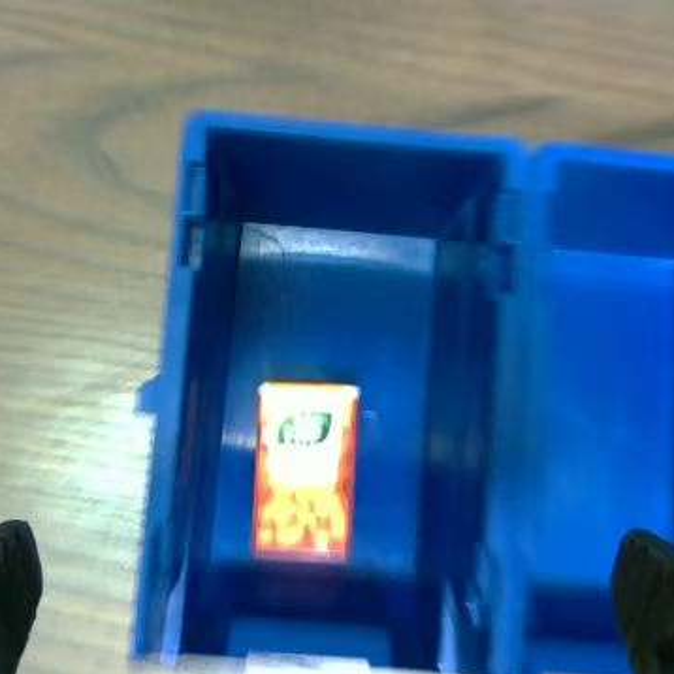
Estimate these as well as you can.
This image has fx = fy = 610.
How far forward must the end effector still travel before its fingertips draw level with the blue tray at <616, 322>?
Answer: About 16.8 centimetres.
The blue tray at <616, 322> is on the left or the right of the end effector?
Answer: Right.
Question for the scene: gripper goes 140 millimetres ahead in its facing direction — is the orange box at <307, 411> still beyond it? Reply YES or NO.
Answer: NO.
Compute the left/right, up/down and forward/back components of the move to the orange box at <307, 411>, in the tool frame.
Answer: 0.9 centimetres left, then 3.9 centimetres down, then 10.4 centimetres forward.
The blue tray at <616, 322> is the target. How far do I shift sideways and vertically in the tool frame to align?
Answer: 11.6 centimetres right, then 3.2 centimetres down.
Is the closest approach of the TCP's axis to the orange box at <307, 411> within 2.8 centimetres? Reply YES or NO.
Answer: NO.
